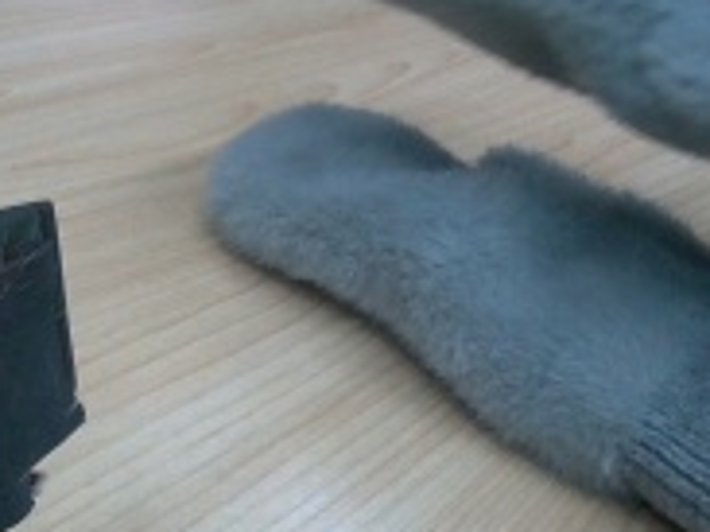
depth of pixel (708, 491):
16.5 cm.
the flat mitten @ (545, 304) distance from lens:
20.0 cm.
pixel (168, 335) depth estimate:
22.1 cm.
real distance the flat mitten @ (545, 304) to pixel (176, 215):
12.6 cm.
camera-nearest of pixel (289, 5) and pixel (479, 79):
Pixel (479, 79).
pixel (207, 518) distance from pixel (289, 5):
33.9 cm.
